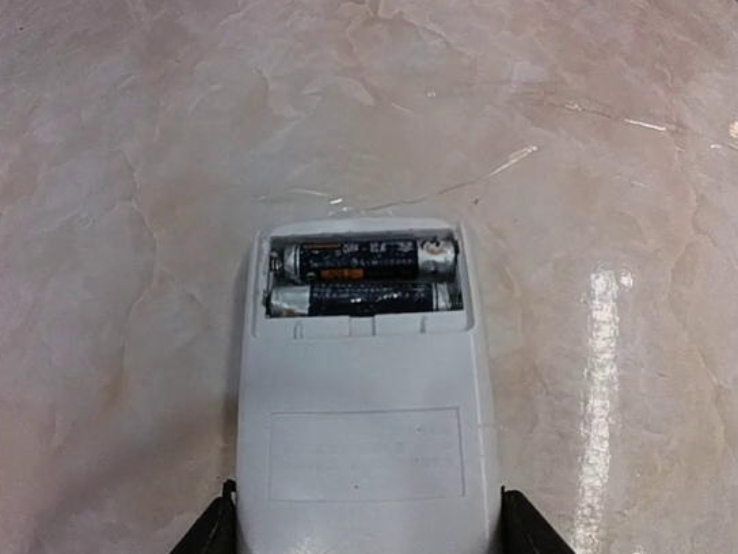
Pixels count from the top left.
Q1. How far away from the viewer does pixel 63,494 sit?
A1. 4.0 inches

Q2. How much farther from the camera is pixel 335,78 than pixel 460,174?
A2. 0.9 inches

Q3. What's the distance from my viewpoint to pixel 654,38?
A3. 6.9 inches

